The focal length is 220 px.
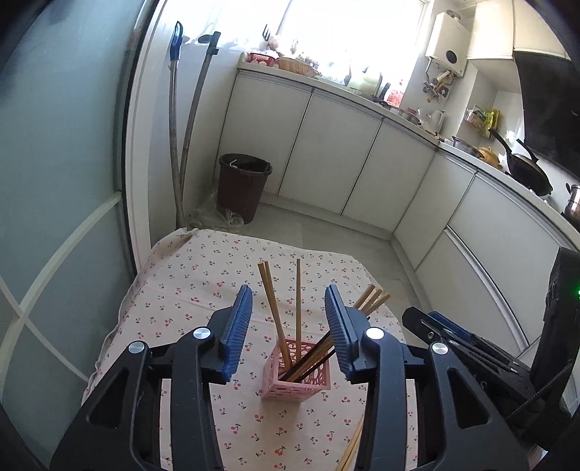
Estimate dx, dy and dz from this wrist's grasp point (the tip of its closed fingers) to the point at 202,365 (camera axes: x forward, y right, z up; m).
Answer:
(-0.063, -0.032, -0.012)

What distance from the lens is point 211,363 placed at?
2.71 inches

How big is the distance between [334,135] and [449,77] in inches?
50.41

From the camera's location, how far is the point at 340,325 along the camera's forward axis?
91 millimetres

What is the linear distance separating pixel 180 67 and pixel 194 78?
0.423 ft

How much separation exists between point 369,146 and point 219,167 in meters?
0.837

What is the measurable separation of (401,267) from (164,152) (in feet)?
4.393

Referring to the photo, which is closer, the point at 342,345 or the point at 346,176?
the point at 342,345

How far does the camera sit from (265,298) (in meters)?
0.450

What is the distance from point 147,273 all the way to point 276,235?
769 millimetres

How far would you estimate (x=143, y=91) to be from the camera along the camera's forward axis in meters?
0.228

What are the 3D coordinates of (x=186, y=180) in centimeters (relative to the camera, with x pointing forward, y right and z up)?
(83.2, -42.5, 23.2)

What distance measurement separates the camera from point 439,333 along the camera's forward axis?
0.117 m

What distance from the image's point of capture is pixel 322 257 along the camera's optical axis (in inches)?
24.59

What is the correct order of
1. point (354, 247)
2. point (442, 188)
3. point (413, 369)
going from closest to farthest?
point (413, 369)
point (442, 188)
point (354, 247)

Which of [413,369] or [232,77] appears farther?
[232,77]

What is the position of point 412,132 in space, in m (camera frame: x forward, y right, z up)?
(1.019, 0.687, 0.582)

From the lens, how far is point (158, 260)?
0.444m

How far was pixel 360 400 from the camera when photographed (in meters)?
0.312

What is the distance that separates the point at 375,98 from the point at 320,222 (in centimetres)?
95.4

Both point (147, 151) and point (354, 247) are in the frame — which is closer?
point (147, 151)

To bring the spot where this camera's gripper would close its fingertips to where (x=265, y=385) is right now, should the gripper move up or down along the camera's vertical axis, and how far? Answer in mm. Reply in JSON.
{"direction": "down", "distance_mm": 184}

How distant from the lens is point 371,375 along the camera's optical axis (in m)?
0.068

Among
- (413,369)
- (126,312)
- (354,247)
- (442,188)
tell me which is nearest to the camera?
(413,369)

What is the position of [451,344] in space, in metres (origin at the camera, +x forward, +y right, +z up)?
(0.088, 0.089, -0.059)

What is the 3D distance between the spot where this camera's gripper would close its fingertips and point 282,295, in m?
0.352

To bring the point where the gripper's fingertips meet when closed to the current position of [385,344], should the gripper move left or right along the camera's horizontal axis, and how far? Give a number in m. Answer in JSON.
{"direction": "right", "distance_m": 0.037}
